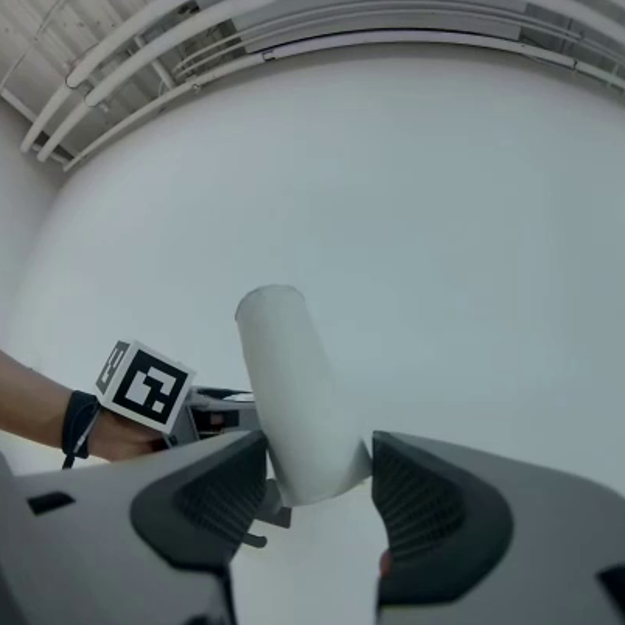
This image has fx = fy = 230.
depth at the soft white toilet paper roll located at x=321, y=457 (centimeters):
9.7
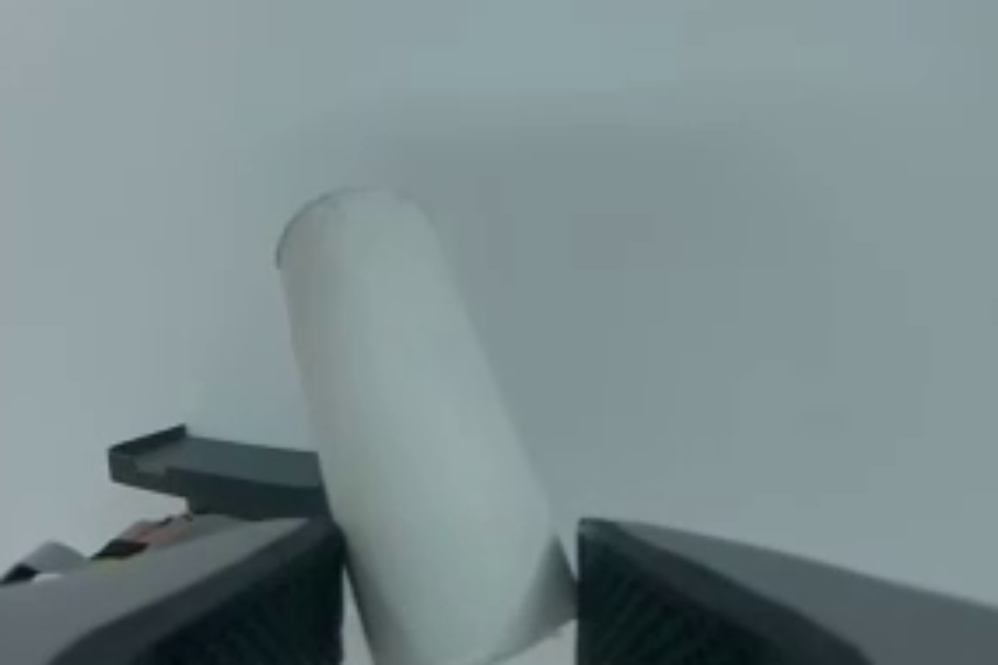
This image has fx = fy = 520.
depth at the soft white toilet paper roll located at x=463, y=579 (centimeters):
9.4
